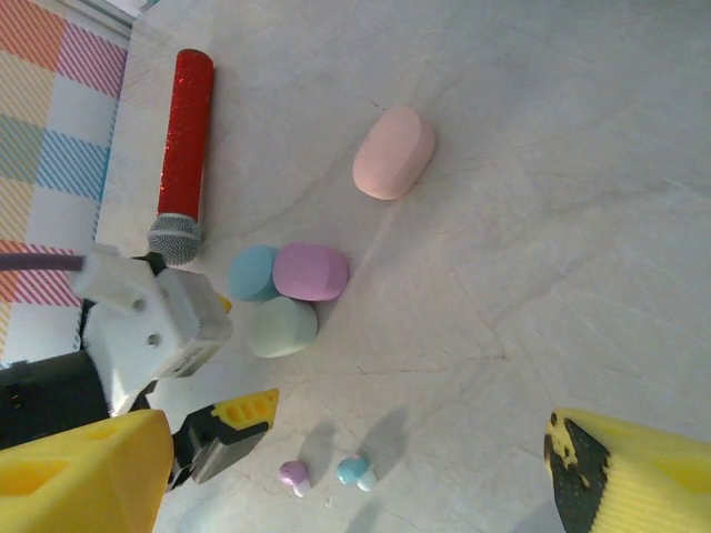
How many metres is the red toy microphone from the camera along each axis? The axes are x right, y down, z forward; give signed x, y, z.
-0.167, -0.030, 0.411
